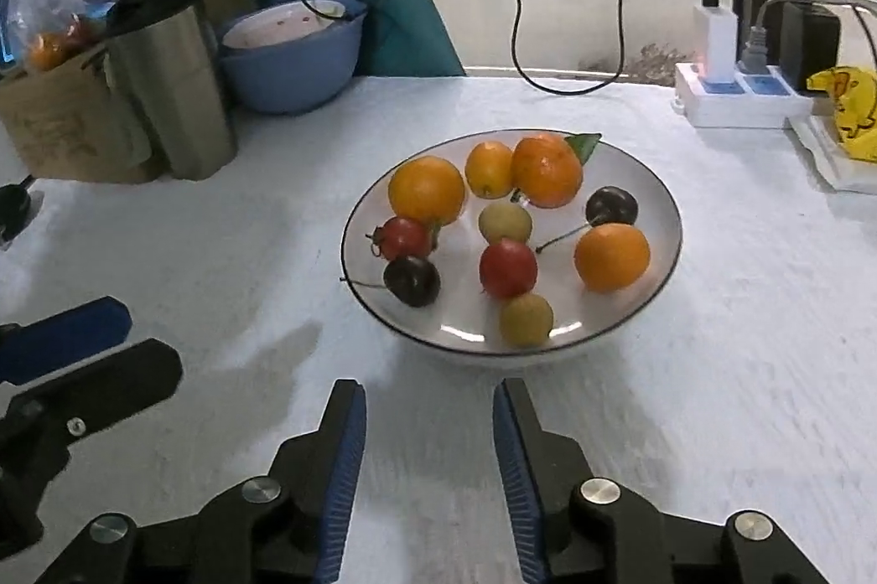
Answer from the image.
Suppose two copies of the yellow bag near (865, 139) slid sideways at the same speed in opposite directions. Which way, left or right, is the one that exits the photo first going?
right

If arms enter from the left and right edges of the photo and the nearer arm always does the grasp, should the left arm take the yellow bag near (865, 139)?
no

